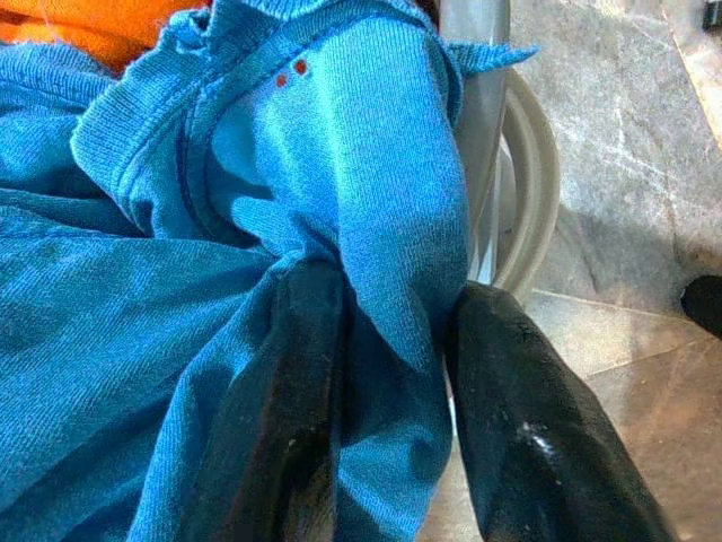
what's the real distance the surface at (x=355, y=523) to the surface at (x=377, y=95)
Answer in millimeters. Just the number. 85
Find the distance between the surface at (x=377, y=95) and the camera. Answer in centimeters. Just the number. 8.1
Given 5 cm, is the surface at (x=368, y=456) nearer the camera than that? No.
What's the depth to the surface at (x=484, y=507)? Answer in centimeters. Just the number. 6.9
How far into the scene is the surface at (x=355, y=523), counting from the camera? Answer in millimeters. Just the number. 94
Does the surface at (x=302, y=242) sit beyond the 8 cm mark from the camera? Yes.
